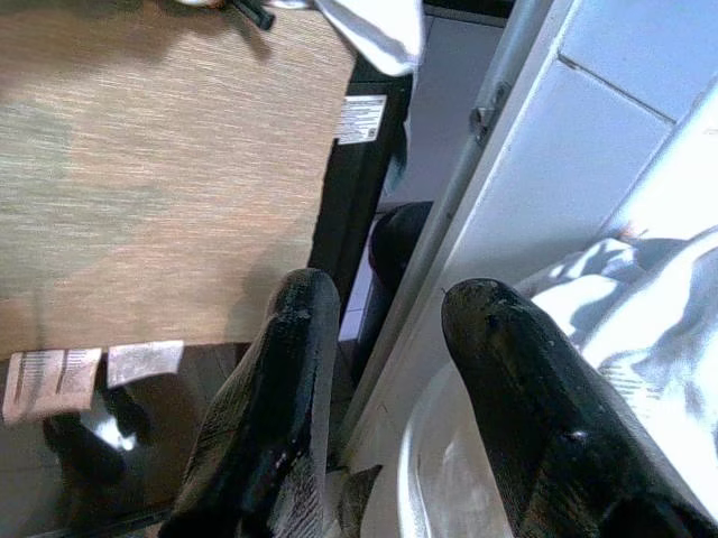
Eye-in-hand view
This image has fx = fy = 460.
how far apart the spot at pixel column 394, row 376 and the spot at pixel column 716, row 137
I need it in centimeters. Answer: 44.7 centimeters
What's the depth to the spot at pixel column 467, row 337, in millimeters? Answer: 88 millimeters
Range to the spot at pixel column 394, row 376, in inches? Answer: 24.1 inches
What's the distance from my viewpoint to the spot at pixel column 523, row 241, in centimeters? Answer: 40.0 centimeters
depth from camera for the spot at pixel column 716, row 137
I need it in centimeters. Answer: 27.0 centimeters
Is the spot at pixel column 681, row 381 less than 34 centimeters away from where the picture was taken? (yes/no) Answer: yes
